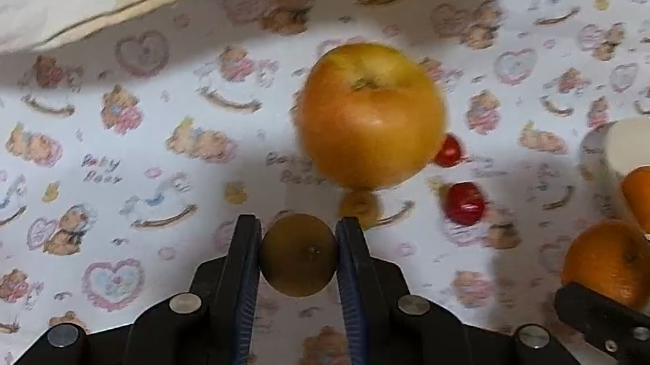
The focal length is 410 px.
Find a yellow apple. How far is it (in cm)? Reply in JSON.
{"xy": [369, 110], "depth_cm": 19.7}
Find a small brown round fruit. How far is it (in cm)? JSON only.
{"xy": [300, 252], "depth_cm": 10.8}
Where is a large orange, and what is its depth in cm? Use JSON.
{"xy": [611, 258], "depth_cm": 11.8}
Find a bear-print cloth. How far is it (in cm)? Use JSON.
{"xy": [73, 181], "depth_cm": 24.6}
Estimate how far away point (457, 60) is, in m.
0.265
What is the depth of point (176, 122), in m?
0.270
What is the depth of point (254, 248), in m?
0.105
